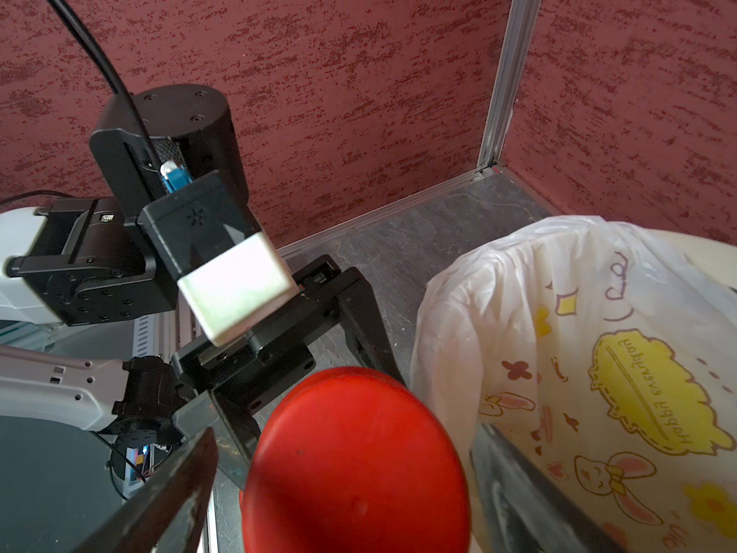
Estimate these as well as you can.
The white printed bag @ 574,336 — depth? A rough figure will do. It's about 26 centimeters away.
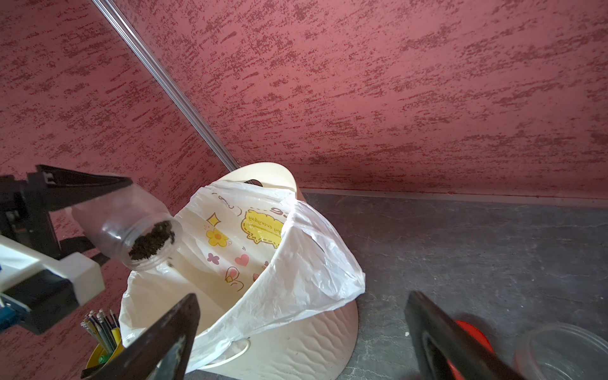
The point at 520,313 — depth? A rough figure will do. It's about 31 centimeters away.
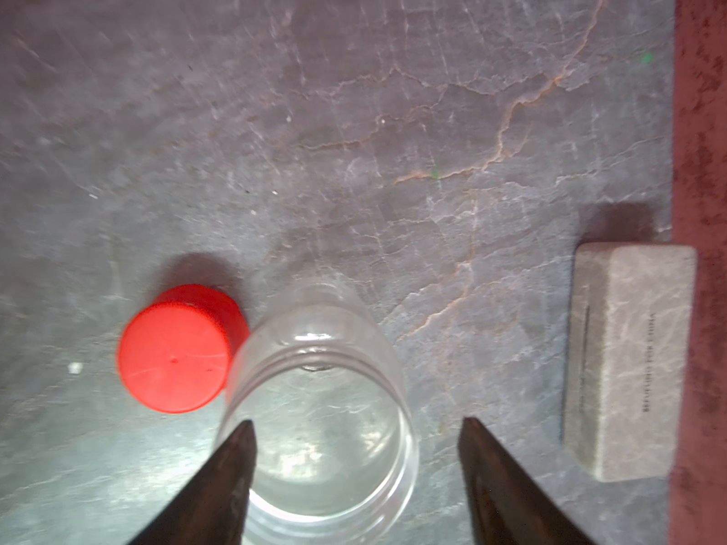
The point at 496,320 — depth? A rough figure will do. It's about 24 centimeters away.
